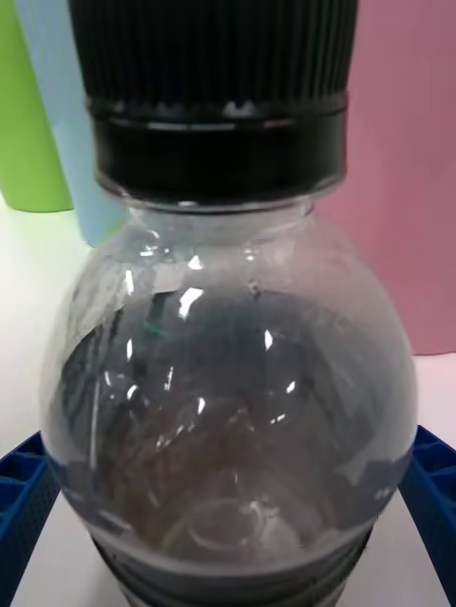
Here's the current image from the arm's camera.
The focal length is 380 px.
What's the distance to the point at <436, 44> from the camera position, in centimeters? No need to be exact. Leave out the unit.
16
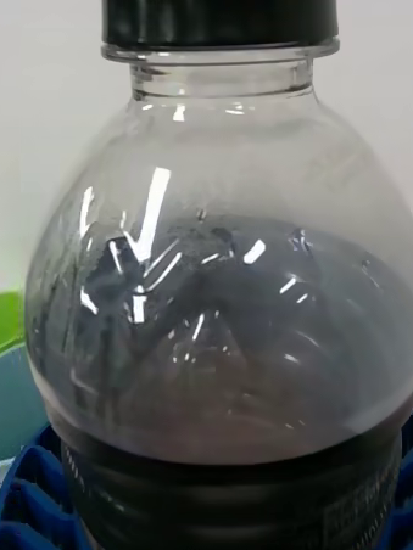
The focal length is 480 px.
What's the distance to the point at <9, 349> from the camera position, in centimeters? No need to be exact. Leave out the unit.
48
